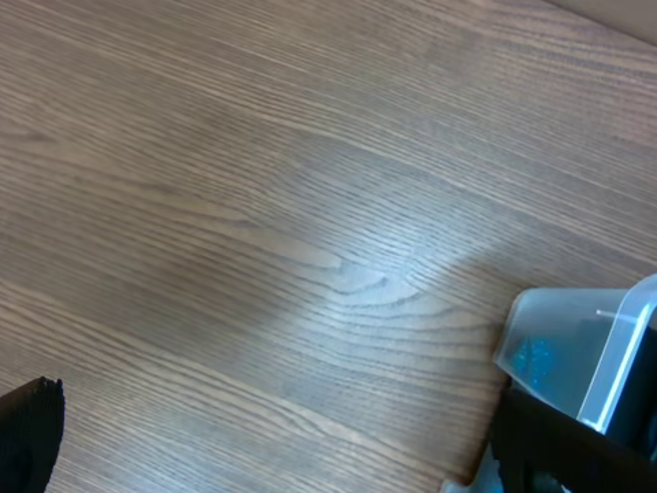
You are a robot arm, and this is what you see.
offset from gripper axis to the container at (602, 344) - right: 17.1 cm; down: 7.4 cm
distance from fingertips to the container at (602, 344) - 21.9 cm
